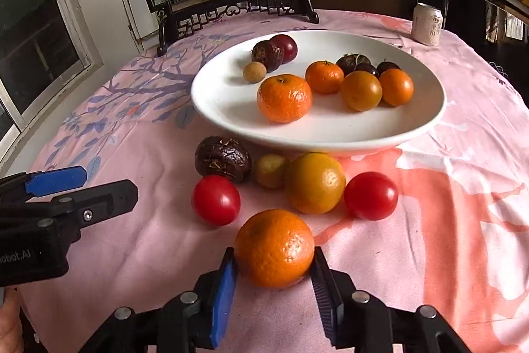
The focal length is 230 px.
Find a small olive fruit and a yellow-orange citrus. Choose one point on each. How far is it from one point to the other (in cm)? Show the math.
Small olive fruit: pixel (270, 171), depth ≈ 14.4 cm
Yellow-orange citrus: pixel (315, 183), depth ≈ 12.5 cm
Gap across the image ≈ 2.6 cm
Depth gap = 14.4 − 12.5 = 1.9 cm
Total distance = √(gap across the image² + depth gap²) = √(2.6² + 1.9²) = 3.2 cm
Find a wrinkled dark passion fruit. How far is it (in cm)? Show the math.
Position in the image: (222, 159)
Edge pixels: (220, 175), (227, 138)
Size in pixels = √((227 − 220)² + (175 − 138)²) = 38 px
Real size ≈ 2.4 cm
Distance = focal length × real size ÷ size in pixels = 230 × 2.4 ÷ 38 = 14.5 cm
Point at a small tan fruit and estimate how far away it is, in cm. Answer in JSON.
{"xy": [254, 72], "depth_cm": 22.3}
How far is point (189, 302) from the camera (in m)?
0.074
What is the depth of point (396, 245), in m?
0.124
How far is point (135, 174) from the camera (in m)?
0.188
